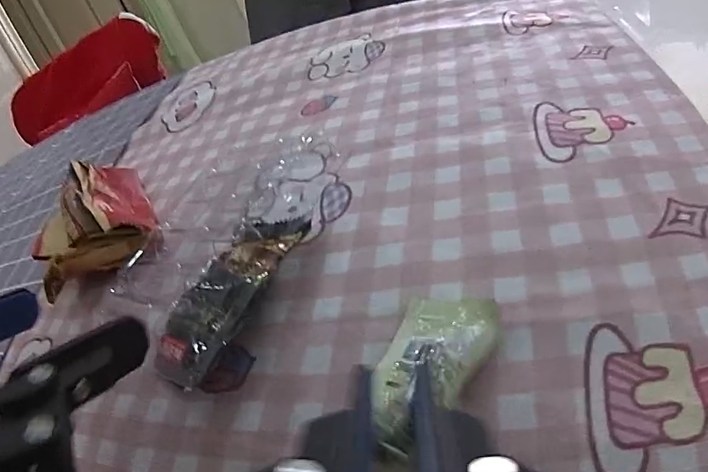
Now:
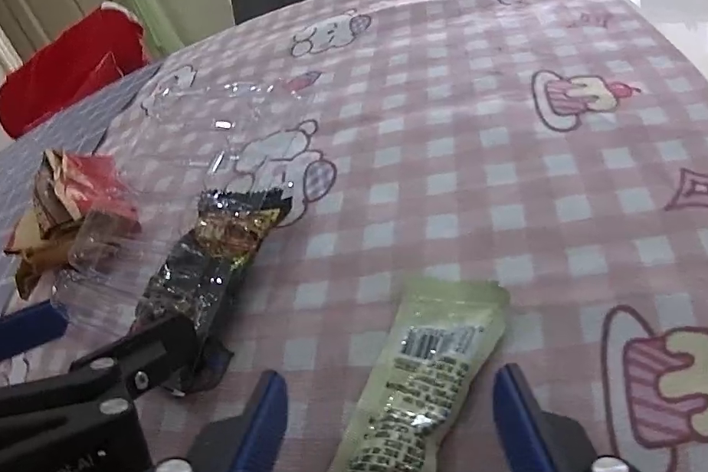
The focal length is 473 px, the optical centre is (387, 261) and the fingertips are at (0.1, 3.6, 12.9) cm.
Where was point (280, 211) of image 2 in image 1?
[301, 234]
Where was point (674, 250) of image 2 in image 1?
[655, 274]
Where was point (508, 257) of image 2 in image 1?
[505, 277]
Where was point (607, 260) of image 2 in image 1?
[593, 281]
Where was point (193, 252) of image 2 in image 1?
[223, 269]
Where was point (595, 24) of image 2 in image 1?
[597, 56]
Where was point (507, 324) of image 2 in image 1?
[498, 337]
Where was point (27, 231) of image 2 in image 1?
[54, 238]
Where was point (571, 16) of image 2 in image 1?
[574, 48]
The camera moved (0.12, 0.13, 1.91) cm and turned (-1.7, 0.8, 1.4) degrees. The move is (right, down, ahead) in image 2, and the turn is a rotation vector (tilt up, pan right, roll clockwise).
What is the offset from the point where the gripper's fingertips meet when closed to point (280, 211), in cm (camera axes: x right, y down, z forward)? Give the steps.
Match in image 1: (301, 234)
Lens distortion: too large to triangulate
Depth by eye ≈ 19.4 cm
Right of the camera = (x - centre x) × depth / focal length = (280 - 387) × 19.4 / 473 = -4.4 cm
Down from the camera = (y - centre y) × depth / focal length = (211 - 261) × 19.4 / 473 = -2.1 cm
From the fingertips = (right, down, depth) - fingertips = (-4.4, -2.1, 19.4) - (0.1, 3.6, 12.9) = (-4.5, -5.7, 6.5) cm
If I closed now, would that point be between the fingertips? no
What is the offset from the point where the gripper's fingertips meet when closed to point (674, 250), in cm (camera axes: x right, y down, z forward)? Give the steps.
Match in image 1: (655, 274)
Lens distortion: too large to triangulate
Depth by eye ≈ 13.5 cm
Right of the camera ≈ 9.5 cm
Down from the camera ≈ -0.3 cm
From the fingertips = (right, down, depth) - fingertips = (9.5, -0.3, 13.5) - (0.1, 3.6, 12.9) = (9.4, -3.9, 0.6) cm
If I closed now, would that point be between the fingertips? no
